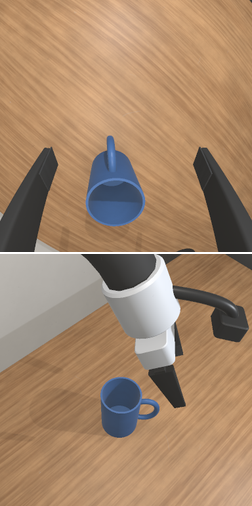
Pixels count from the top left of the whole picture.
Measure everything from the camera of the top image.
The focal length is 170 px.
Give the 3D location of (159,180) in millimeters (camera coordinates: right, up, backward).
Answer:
(63, -104, -314)

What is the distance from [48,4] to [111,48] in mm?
154

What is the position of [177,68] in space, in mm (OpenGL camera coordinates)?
(91, 102, -287)

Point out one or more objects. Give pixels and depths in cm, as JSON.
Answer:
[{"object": "mug", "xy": [113, 194], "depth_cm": 27.0}]

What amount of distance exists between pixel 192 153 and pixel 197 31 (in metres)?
0.238

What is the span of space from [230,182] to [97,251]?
1.151ft

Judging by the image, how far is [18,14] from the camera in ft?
0.771

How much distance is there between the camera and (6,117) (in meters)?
0.262

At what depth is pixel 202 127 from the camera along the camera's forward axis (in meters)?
0.309

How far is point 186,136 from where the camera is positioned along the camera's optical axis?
30.7cm

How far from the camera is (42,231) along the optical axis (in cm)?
30.3

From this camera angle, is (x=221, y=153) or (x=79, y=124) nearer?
(x=79, y=124)

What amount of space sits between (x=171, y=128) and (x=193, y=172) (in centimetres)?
10.7

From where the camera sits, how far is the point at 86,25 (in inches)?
10.12

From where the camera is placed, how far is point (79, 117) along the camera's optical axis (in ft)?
0.917

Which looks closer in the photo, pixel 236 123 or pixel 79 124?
pixel 79 124

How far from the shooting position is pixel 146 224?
327 mm

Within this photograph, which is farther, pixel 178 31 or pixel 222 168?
pixel 222 168
